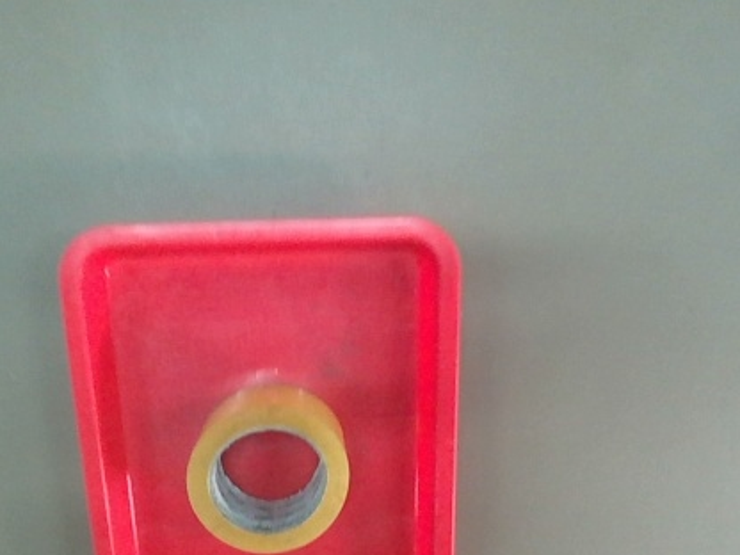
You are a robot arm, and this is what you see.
Operator: Is the red tray at [191, 315] or the tape wider in reality?
Robot: the red tray
Operator: Relative to where the red tray at [191, 315] is in the frame, is the tape up or down?
Robot: down
Operator: Holding the camera still, in which sideways direction must the tape be moved to be centred in the image?
Robot: right
Operator: If the camera stays put, does the red tray at [191, 315] need to go right or left to end up horizontally centred?
Robot: right
